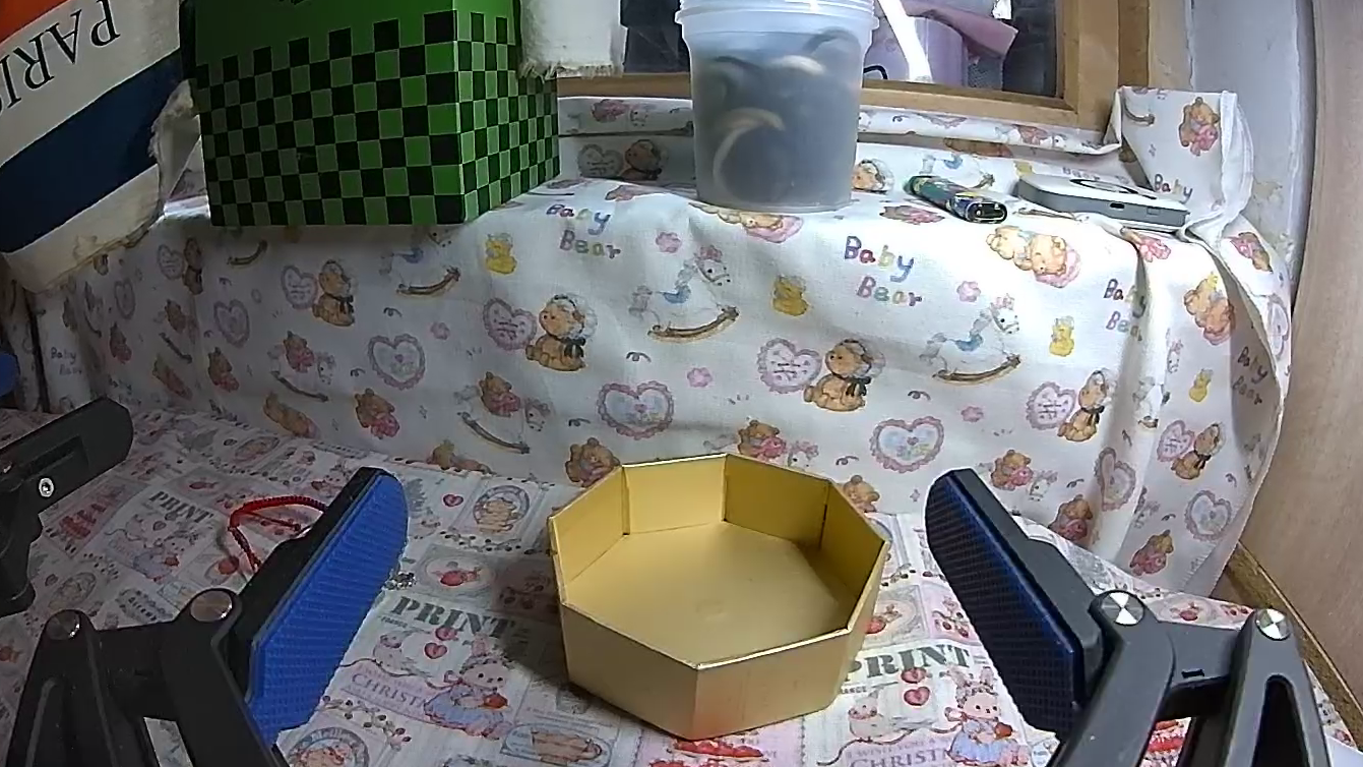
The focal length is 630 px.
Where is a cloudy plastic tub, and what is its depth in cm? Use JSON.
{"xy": [778, 49], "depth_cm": 25.1}
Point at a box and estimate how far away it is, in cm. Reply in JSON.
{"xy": [716, 582], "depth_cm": 24.0}
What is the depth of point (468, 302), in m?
0.291
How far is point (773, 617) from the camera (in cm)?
21.7
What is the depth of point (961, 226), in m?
0.251
